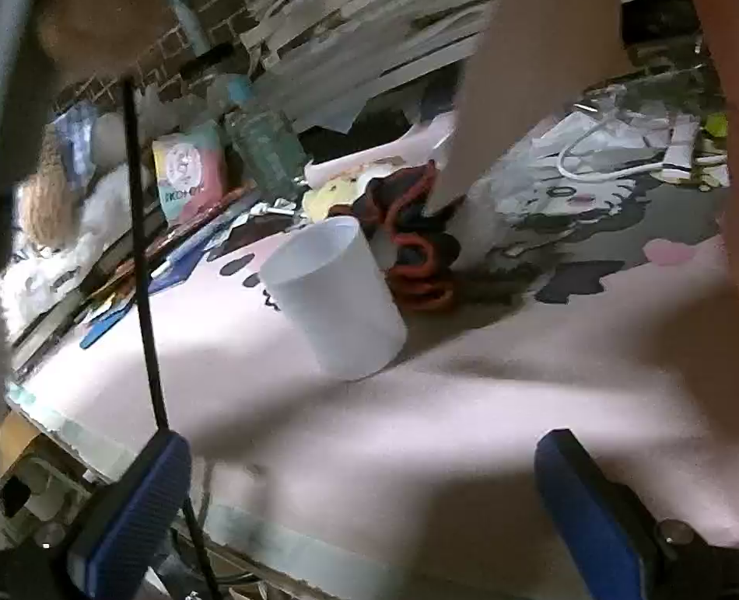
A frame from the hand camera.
Along the viewing direction, how far away is the surface at (18, 252)? Use millimeters. Leave out the unit. Answer: 351
Along the viewing direction, how far away is the surface at (128, 359)? Use millimeters. Leave out the unit. Answer: 287
Along the viewing direction, how far away is the surface at (444, 533)? Use millimeters. Leave out the unit. Answer: 117
